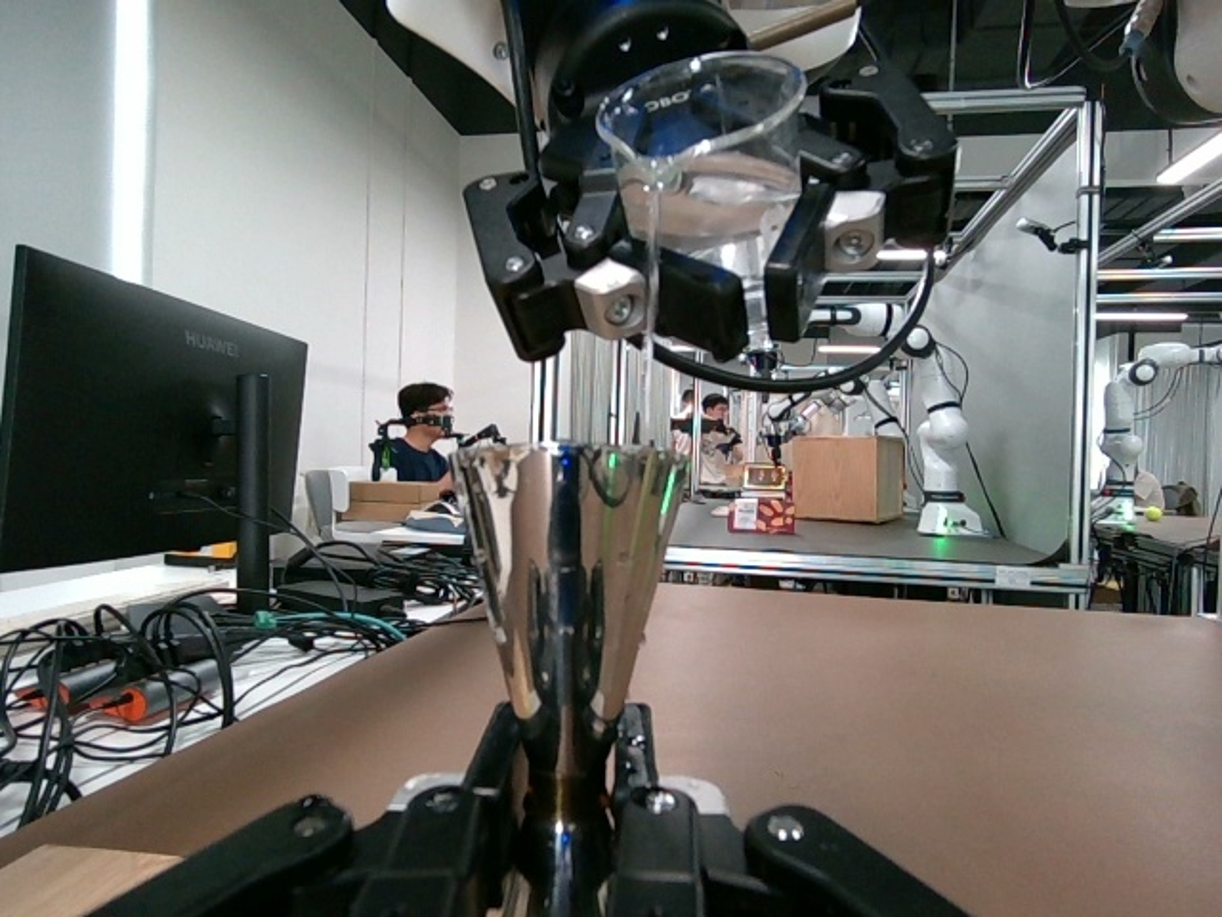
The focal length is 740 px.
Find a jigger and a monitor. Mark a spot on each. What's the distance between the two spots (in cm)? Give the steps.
Jigger: pixel (569, 524), depth ≈ 10.5 cm
Monitor: pixel (125, 415), depth ≈ 84.5 cm
Offset in the image plane ≈ 56.5 cm
Depth offset = 84.5 - 10.5 = 74.0 cm
Total distance = sqrt(offset in the image plane^2 + depth offset^2) = sqrt(56.5^2 + 74.0^2) = 93.1 cm
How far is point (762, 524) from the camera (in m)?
2.53
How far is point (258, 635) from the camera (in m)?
0.84
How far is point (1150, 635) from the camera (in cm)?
106.5
